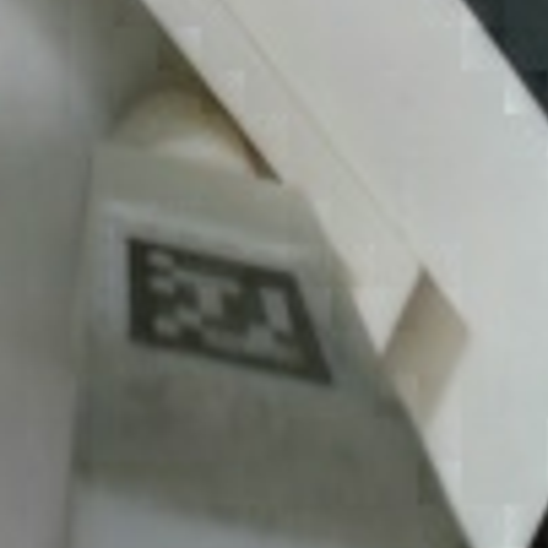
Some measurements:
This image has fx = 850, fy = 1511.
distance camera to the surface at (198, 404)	7.3 centimetres
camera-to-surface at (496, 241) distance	13.4 centimetres
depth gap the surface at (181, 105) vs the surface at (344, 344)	4.9 centimetres
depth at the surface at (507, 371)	13.8 centimetres
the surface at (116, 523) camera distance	6.0 centimetres
